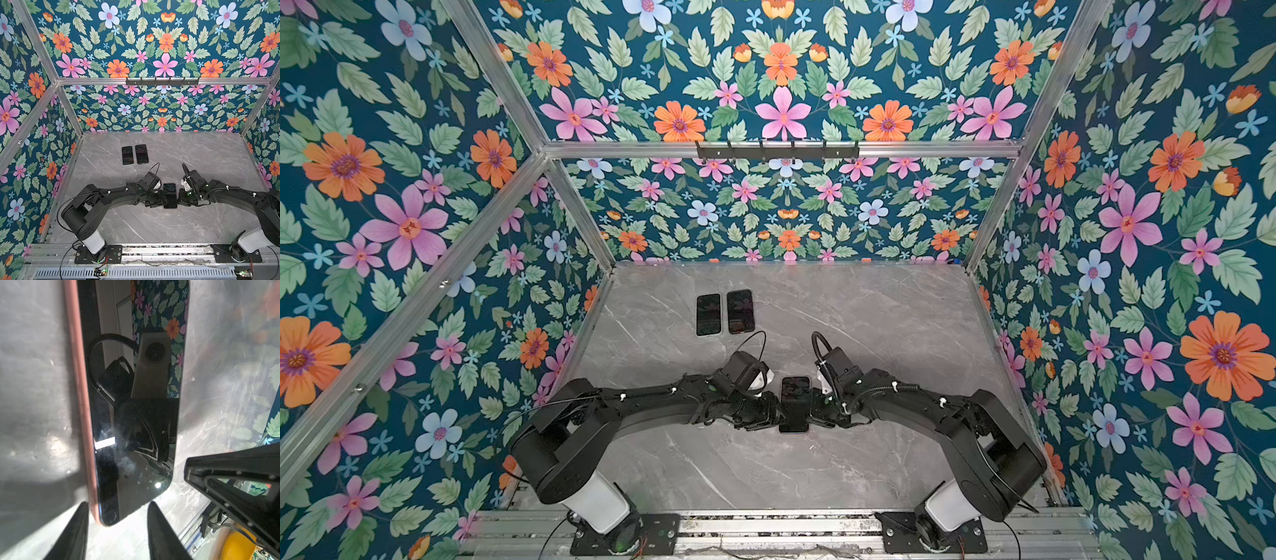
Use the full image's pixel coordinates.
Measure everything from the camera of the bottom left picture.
(1) Relative to the TCP, is the pink phone case located at (80, 401) off to the right? Write 1 for yes and 0 for no.
Solution: 0
(2) Estimate how far from the lens the pink phone case located at (80, 401) is. Round it.
Solution: 8cm
